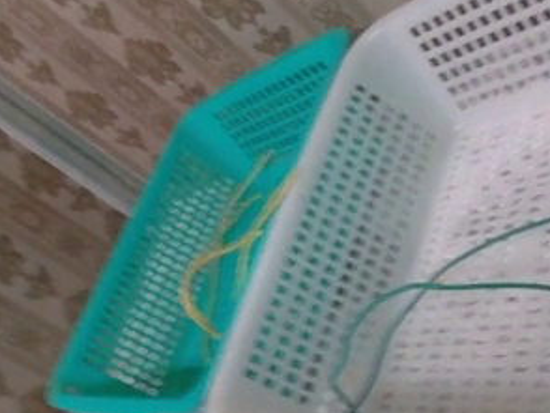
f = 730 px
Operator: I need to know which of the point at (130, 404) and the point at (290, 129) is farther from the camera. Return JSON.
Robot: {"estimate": "point at (290, 129)"}
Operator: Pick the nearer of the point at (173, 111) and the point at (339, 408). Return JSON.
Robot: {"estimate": "point at (339, 408)"}
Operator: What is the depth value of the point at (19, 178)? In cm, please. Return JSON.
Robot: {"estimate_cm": 93.3}
